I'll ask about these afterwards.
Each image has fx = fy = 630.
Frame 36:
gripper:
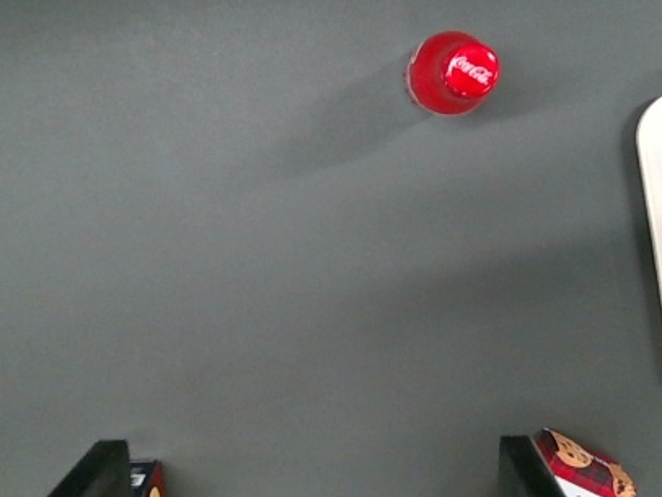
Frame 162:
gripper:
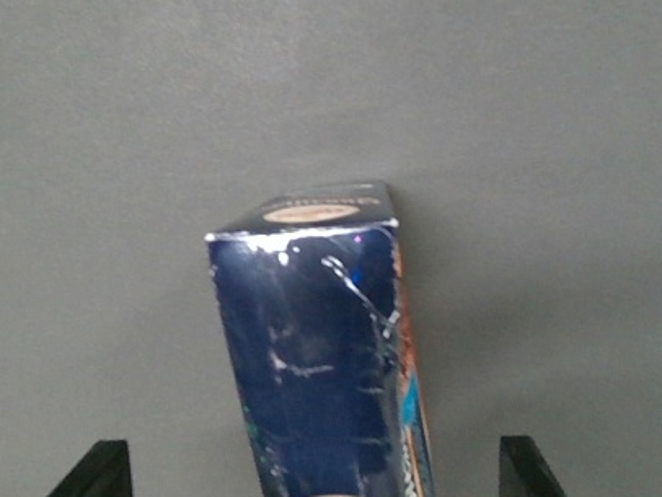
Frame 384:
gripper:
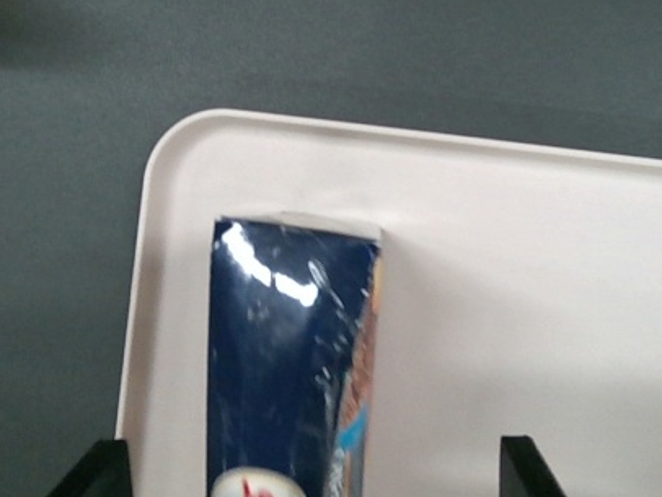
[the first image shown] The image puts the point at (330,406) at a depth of 0.52 m.
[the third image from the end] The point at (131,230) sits 0.48 m from the camera.
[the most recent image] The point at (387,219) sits 0.31 m from the camera.
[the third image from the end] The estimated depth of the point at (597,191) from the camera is 0.47 m.
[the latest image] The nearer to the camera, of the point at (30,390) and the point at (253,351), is the point at (253,351).
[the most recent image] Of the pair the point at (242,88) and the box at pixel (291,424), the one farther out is the point at (242,88).
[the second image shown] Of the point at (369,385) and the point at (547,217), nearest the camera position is the point at (369,385).
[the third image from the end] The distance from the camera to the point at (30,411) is 0.52 m.
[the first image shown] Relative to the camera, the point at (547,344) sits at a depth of 0.50 m.
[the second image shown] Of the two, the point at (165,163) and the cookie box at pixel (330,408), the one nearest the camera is the cookie box at pixel (330,408).
